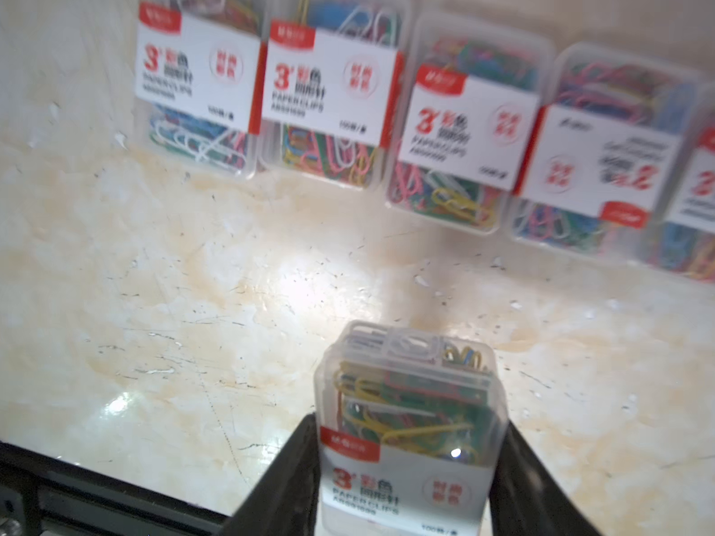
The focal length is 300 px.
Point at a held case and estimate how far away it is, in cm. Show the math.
Pixel: (399, 371)
Endpoints: (317, 428), (506, 428)
Span in pixels = 506 - 317 = 189 px
Physical span: about 5.0 cm
Distance = focal length * physical span / span in pixels = 300 * 5.0 / 189 = 7.9 cm
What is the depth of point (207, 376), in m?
0.183
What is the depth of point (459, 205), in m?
0.126
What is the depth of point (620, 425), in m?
0.167
